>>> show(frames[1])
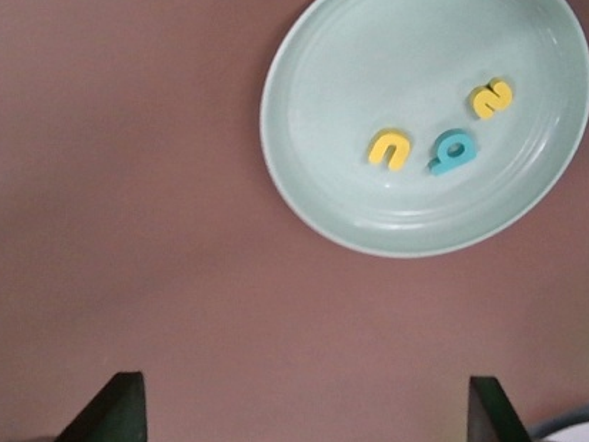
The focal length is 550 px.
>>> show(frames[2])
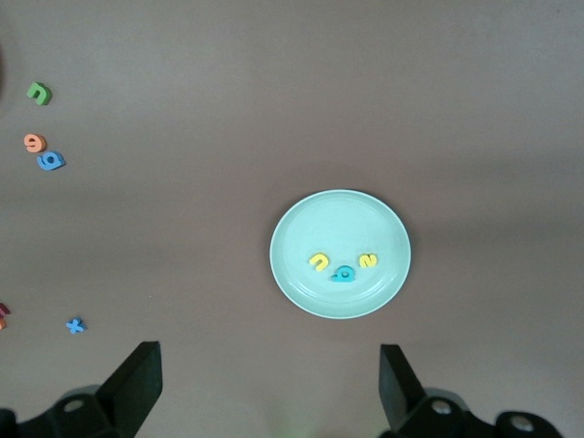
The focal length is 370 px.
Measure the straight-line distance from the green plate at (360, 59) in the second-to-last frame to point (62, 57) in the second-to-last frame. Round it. About 0.17 meters.
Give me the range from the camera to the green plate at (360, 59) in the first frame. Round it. About 0.32 meters.
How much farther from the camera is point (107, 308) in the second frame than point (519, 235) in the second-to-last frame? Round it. 0.22 meters.
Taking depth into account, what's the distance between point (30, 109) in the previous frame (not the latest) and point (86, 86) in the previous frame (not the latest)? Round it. About 0.04 meters.
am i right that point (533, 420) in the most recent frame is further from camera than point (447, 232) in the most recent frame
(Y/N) N.
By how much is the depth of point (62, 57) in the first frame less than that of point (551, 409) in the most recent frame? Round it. 0.28 meters.
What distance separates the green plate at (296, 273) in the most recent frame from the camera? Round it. About 0.56 meters.
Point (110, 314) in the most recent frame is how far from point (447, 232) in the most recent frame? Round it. About 0.55 meters.
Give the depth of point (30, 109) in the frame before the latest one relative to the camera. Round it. About 0.33 meters.
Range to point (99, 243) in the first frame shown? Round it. About 0.39 meters.
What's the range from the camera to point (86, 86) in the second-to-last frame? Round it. About 0.33 meters.
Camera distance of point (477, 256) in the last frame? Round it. About 0.53 meters.
